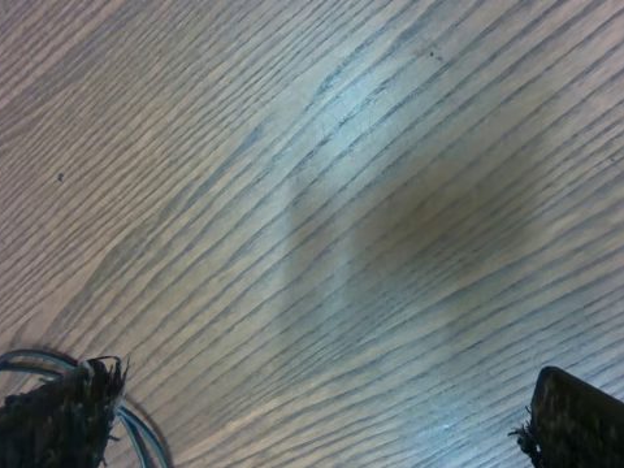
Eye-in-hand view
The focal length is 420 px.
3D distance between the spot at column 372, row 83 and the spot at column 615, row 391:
188 millimetres
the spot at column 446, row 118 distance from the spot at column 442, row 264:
69 millimetres
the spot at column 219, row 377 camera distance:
240 millimetres
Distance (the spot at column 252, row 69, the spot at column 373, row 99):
60 millimetres
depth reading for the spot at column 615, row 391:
195 millimetres
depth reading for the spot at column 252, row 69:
204 millimetres
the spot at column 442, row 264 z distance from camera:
202 millimetres
